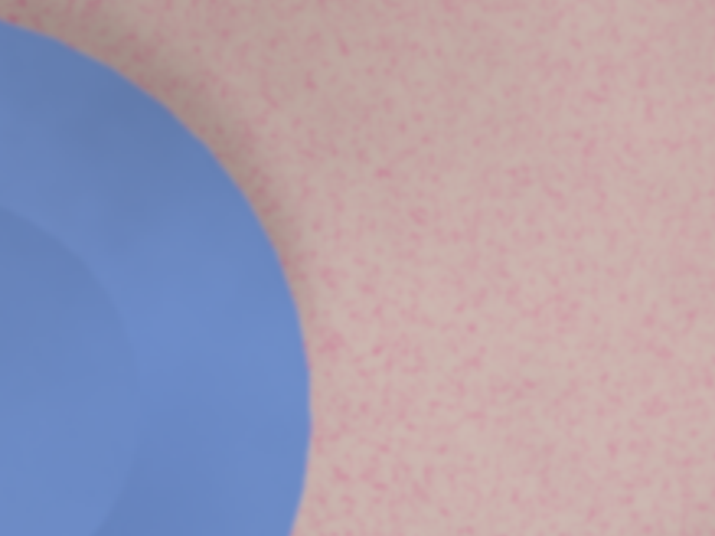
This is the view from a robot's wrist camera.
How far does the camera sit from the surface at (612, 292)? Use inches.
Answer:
12.2 inches.
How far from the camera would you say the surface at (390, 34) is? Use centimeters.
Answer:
29.8 centimeters.
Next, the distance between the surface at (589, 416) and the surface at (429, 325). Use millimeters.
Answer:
52 millimeters.
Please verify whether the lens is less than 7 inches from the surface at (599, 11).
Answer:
No.
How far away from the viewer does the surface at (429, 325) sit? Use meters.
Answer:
0.277 meters.
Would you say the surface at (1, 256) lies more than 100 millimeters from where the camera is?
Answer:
Yes.
